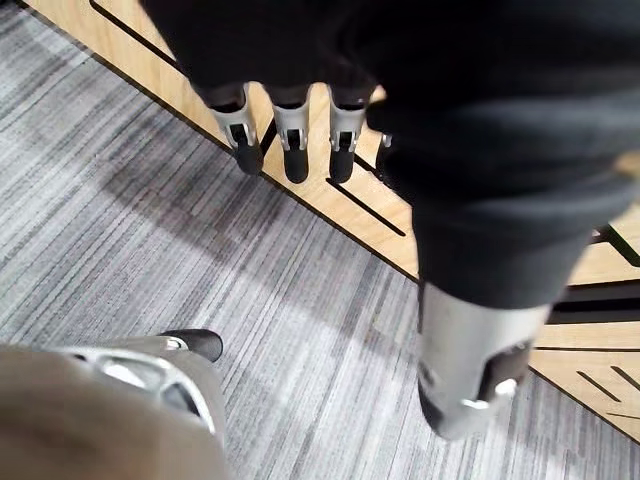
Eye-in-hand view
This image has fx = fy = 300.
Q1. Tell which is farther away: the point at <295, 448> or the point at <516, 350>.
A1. the point at <295, 448>

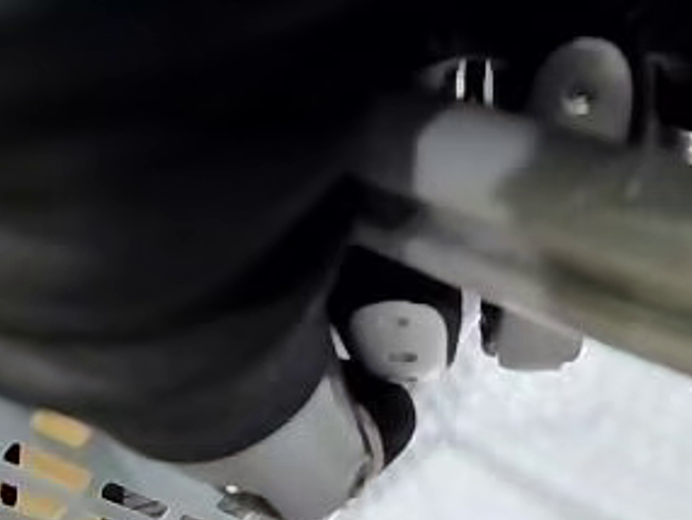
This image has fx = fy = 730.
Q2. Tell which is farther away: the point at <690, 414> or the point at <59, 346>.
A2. the point at <690, 414>

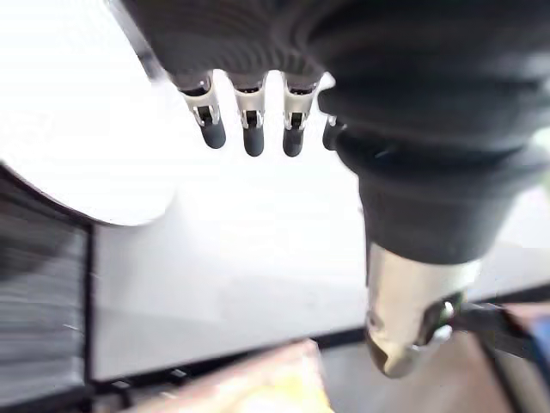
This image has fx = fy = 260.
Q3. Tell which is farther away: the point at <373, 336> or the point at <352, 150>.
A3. the point at <373, 336>

